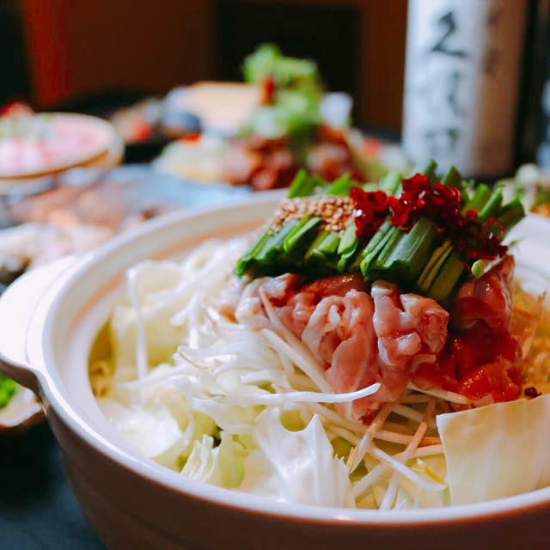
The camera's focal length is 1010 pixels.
the green vegetable garnish at (388, 230) camera range (centimeters) = 43.2
depth of point (175, 307) (centimeters) = 51.4
viewer distance to the sliced pork (centimeters) = 40.8
range to point (353, 233) (centimeters) = 43.8
point (22, 453) z-depth (centimeters) = 47.6
camera range to point (30, 310) (centimeters) = 45.8
